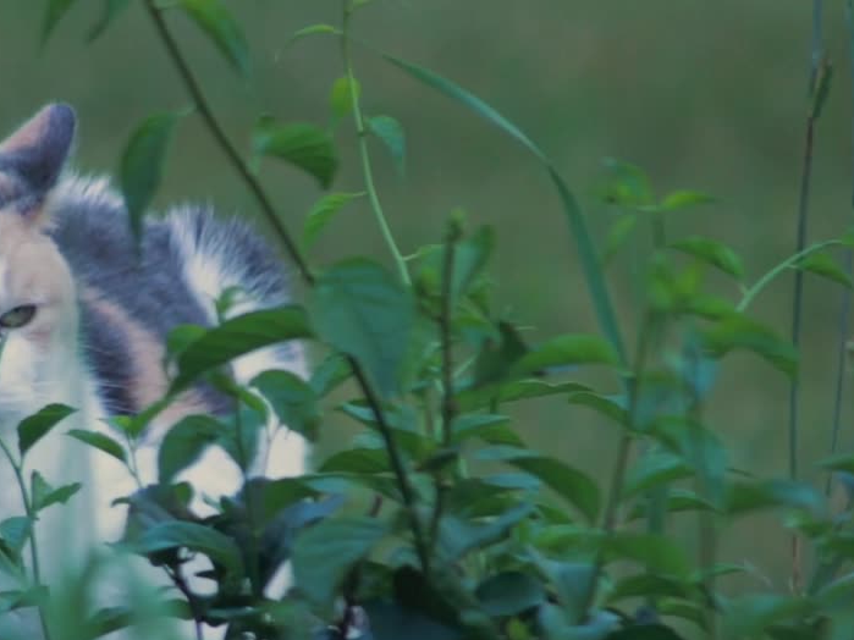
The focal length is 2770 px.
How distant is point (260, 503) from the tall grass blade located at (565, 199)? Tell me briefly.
Close to 12.5 centimeters.
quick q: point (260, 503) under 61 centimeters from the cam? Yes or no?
No.
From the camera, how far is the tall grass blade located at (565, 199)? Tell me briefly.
80.1 centimeters, roughly.
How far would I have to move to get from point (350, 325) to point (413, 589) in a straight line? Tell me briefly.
It's about 9.6 centimeters.
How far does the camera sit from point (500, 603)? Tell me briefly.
The depth is 78.8 centimeters.
